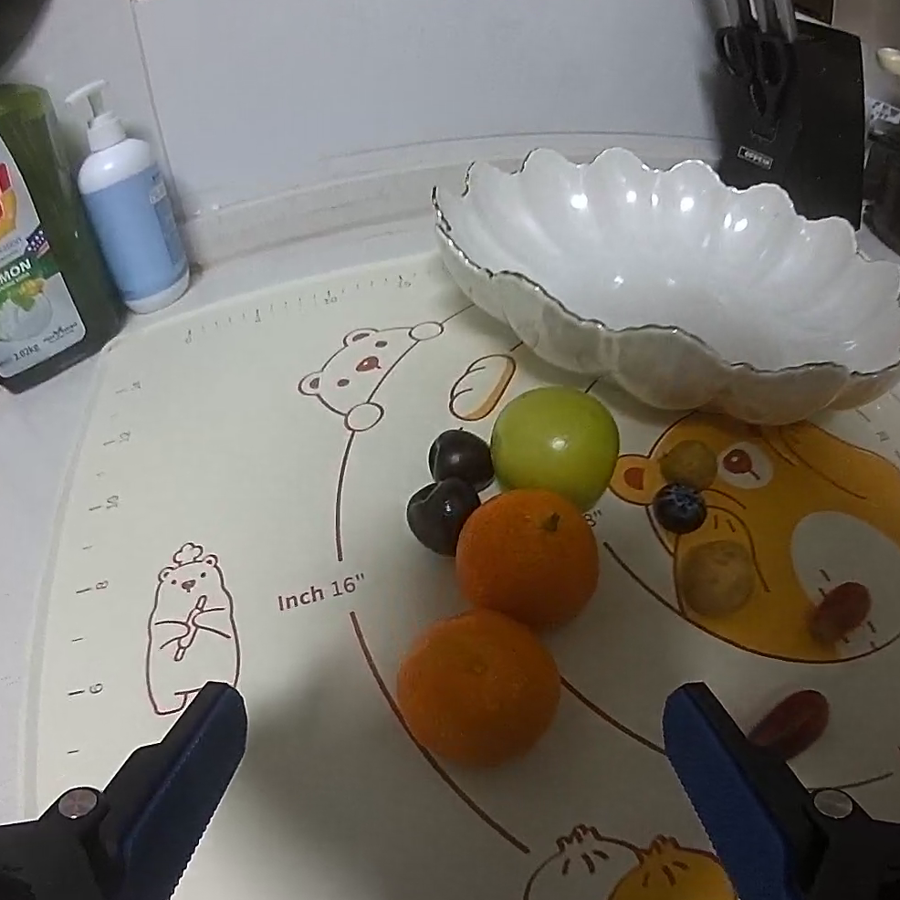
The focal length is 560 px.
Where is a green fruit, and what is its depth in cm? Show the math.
Pixel: (554, 438)
Endpoints: (495, 424), (615, 461)
Size in pixels = sqrt((615 - 495)^2 + (461 - 424)^2) = 126 px
True size ≈ 4.5 cm
Depth = focal length * true size / size in pixels = 560 * 4.5 / 126 = 20.0 cm
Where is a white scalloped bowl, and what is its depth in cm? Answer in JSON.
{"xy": [691, 290], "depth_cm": 32.0}
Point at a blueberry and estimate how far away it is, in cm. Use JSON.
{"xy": [676, 508], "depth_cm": 20.5}
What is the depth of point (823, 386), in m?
0.176
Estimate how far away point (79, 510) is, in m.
0.239
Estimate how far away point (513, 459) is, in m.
0.196
